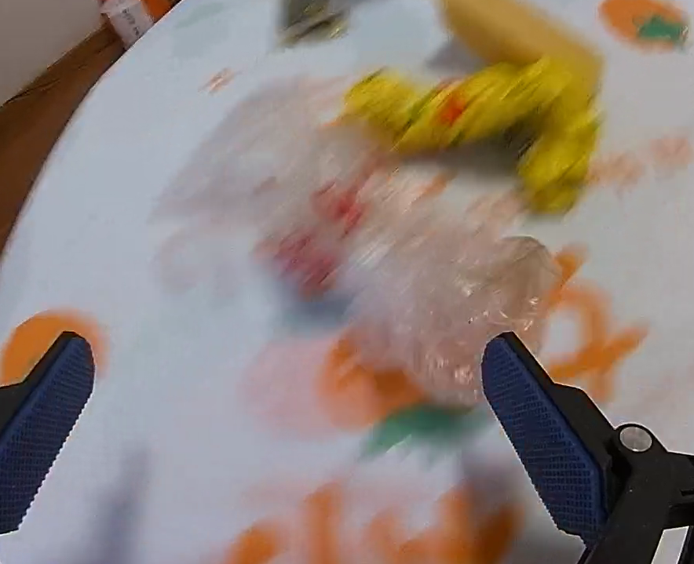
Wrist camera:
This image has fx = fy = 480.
Please tell me the depth of pixel (619, 385) as seen from the camera. Measure in inches. 5.4 inches
What is the depth value of pixel (204, 325)? Measure in inches. 7.2 inches
Range to pixel (269, 46)? Measure in inches. 10.5 inches
I'd like to know which is nearer the camera: pixel (232, 379) or pixel (356, 183). pixel (232, 379)
Depth of pixel (31, 9) from the viewer? Measure in inches. 53.4 inches
depth from camera for pixel (440, 100)
Measure in inches. 7.1 inches
